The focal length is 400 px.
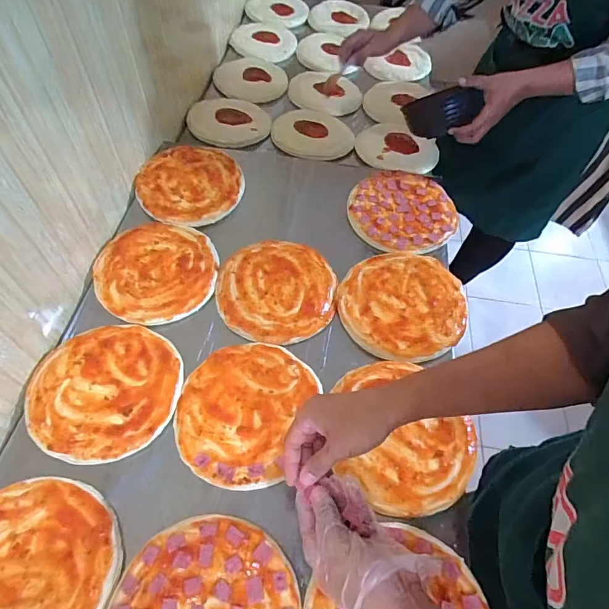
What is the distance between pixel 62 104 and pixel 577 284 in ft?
6.763

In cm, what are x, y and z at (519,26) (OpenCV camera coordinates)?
(43.5, -56.2, 81.0)

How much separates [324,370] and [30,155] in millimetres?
483

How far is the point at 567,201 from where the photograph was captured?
105.6cm

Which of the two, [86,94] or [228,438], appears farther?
[86,94]

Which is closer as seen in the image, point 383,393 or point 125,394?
point 383,393

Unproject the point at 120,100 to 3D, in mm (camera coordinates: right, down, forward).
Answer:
(-311, -344, 676)

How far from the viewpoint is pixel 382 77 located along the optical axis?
116.9 cm

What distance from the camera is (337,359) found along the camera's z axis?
2.059 ft

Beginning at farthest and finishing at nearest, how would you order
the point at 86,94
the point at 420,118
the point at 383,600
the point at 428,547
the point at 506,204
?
the point at 506,204
the point at 420,118
the point at 86,94
the point at 428,547
the point at 383,600

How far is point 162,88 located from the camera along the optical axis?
2.811 ft

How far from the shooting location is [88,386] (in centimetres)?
55.6

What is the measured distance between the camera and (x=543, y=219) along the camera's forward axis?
112.9cm

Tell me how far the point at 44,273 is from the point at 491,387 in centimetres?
58.4

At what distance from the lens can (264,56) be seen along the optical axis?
115.4 centimetres

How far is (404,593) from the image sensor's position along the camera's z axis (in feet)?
1.105

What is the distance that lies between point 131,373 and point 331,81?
930 millimetres

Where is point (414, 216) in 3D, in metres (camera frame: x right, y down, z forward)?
(0.208, -0.167, 0.761)

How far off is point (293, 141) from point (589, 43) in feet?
1.957

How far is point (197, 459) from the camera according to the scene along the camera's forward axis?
515 mm

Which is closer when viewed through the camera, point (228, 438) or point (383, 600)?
point (383, 600)

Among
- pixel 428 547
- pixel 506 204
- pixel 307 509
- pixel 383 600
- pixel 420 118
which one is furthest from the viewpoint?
pixel 506 204

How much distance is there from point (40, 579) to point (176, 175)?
64.6 cm
